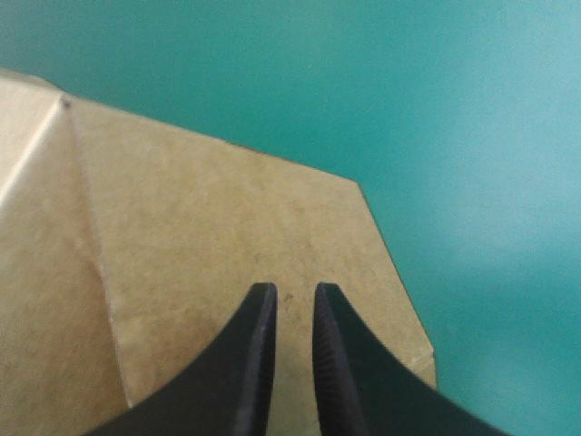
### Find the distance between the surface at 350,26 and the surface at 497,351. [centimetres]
I'd say 20 cm.

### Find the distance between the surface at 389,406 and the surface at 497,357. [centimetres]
I'd say 18 cm.

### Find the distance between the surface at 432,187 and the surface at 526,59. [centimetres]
I'd say 8 cm.

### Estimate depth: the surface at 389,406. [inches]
It's about 3 in away.

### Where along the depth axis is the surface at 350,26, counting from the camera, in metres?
I'd estimate 0.28 m.

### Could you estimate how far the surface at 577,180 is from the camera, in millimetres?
It's roughly 210 mm from the lens.

